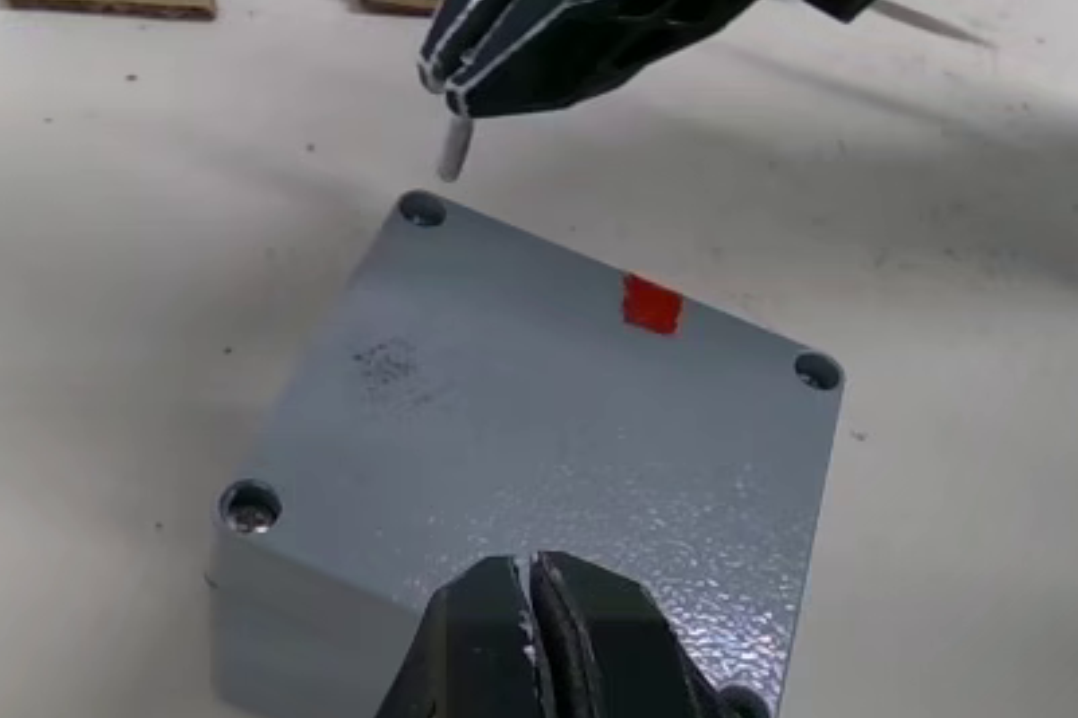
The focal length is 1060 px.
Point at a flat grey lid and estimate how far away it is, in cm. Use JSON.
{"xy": [573, 439], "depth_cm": 14.6}
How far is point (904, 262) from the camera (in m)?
0.271
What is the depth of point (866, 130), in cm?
30.1
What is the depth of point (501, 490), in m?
0.139
